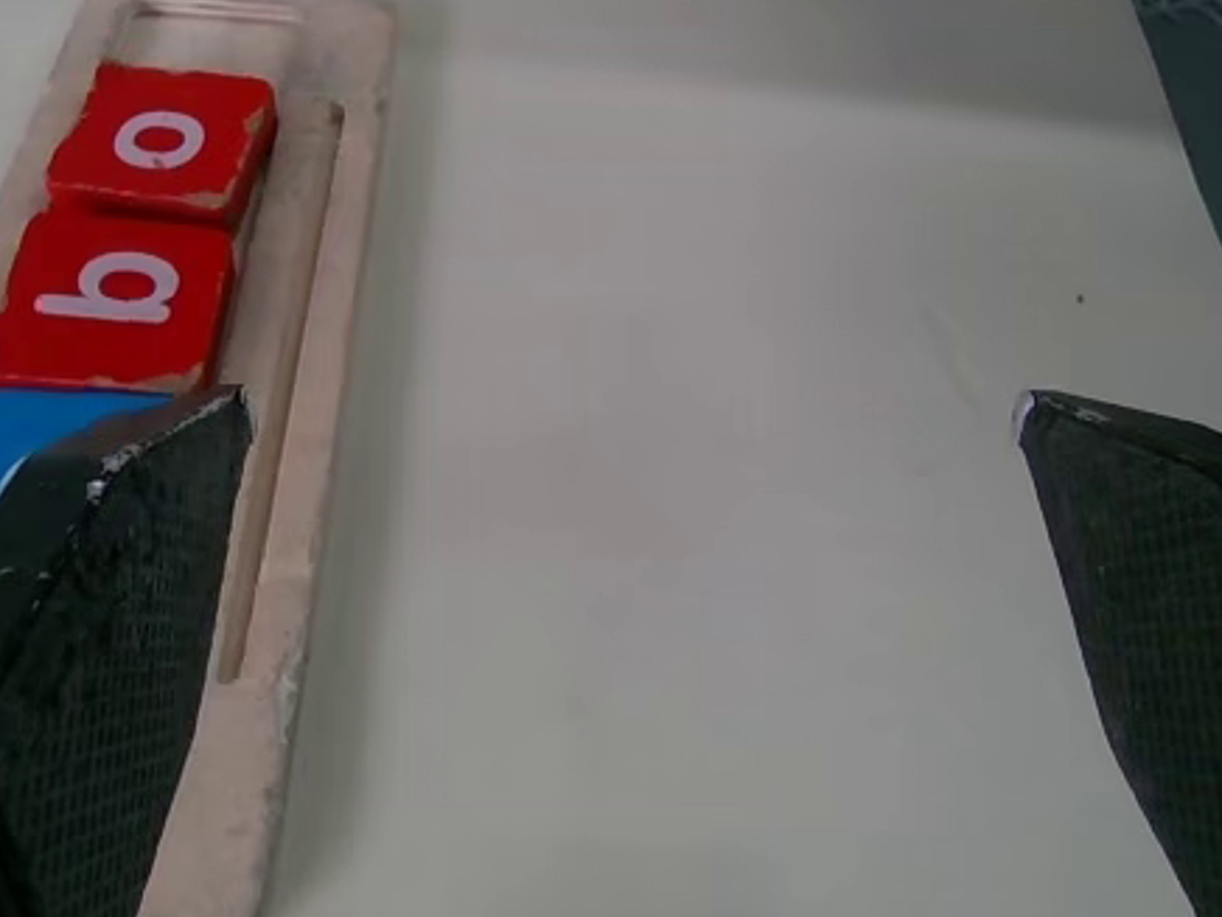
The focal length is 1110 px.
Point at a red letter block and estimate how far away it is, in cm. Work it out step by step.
Location: (113, 301)
Endpoints: (6, 295), (223, 319)
Apparent span = sqrt((223 - 6)^2 + (319 - 295)^2) = 218 px
True span: about 3.1 cm
Distance from the camera = focal length * true span / apparent span = 1110 * 3.1 / 218 = 15.8 cm
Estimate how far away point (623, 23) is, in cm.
22.1
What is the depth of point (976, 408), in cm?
17.7
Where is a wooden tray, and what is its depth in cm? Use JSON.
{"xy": [323, 49], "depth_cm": 20.2}
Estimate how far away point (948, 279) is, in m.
0.19
